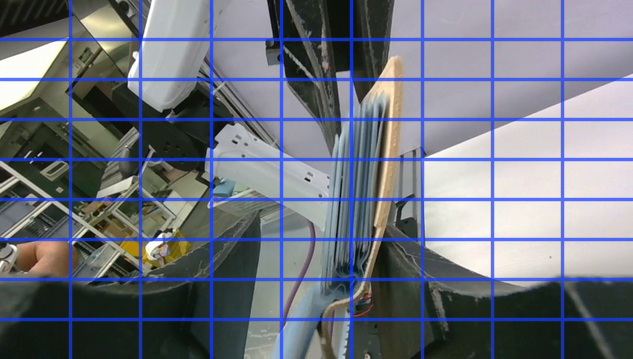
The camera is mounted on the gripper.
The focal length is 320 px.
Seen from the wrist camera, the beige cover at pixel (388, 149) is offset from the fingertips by 25 mm right.
